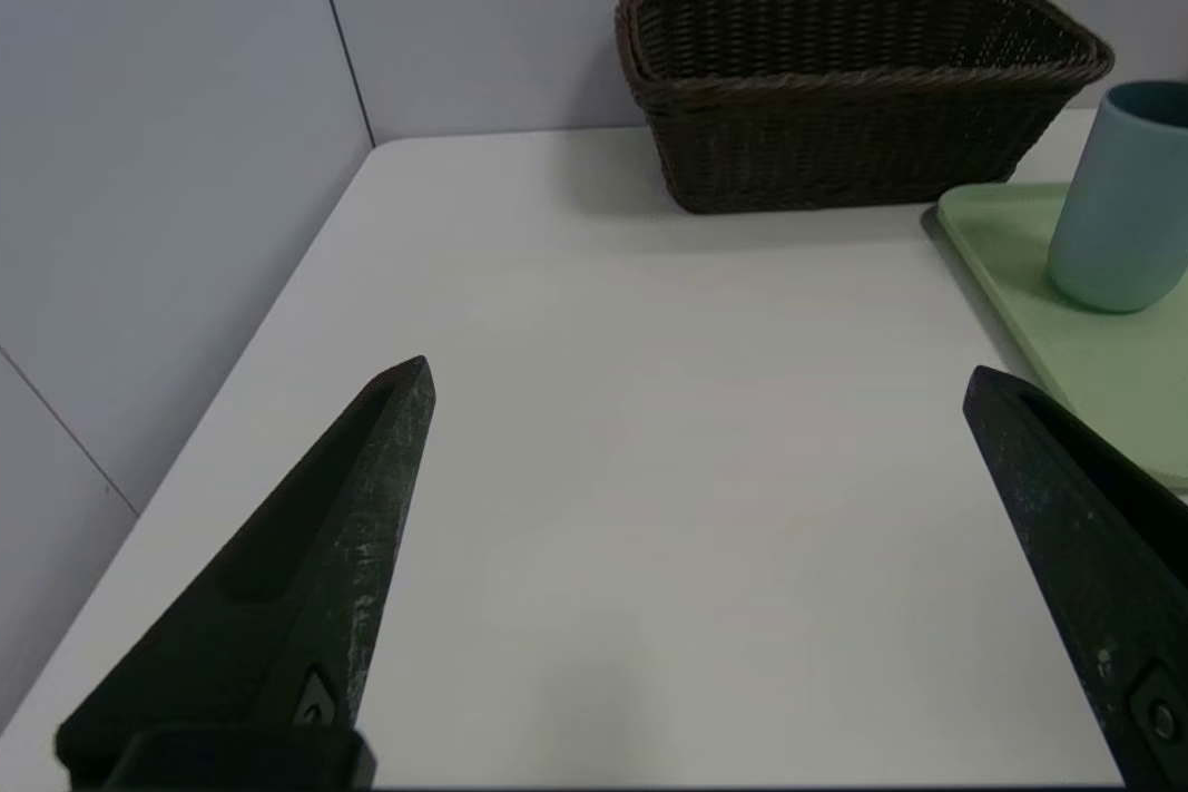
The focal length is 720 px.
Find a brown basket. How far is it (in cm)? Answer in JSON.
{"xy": [823, 104], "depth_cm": 41.9}
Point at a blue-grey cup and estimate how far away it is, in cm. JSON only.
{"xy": [1174, 137], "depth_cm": 32.2}
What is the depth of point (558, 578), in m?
0.285
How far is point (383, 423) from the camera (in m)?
0.101
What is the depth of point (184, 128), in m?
0.381
